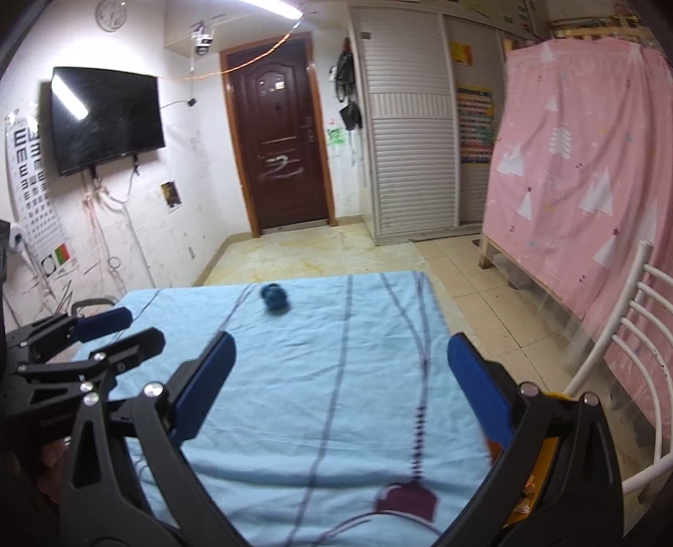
Input: Determine whether the spot at pixel (259,221) is positioned at a distance of less than 6 m from the camera. (Y/N)
Output: Y
Input: How distant is the spot at pixel (494,195) from the spot at pixel (259,221)?
Output: 2.19 m
Input: Quick one: the spot at pixel (494,195) or the spot at pixel (253,407), which is farther out from the camera?
Output: the spot at pixel (494,195)
Input: I need to know which of the spot at pixel (369,216) and the spot at pixel (288,218) is farther from the camera.
Output: the spot at pixel (288,218)
